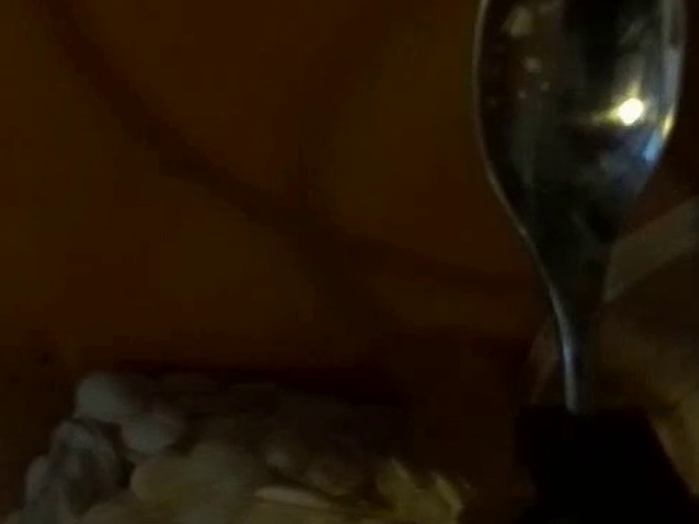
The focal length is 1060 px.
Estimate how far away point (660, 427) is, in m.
0.307
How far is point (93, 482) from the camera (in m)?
0.225
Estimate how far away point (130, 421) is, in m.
0.226
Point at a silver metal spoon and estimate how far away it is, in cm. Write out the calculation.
Pixel: (581, 60)
Opposite edges: (481, 148), (666, 148)
Size in the image = 666 - 481 = 185 px
Actual size ~ 2.8 cm
Depth = focal length * actual size / size in the image = 1060 * 2.8 / 185 = 16.0 cm
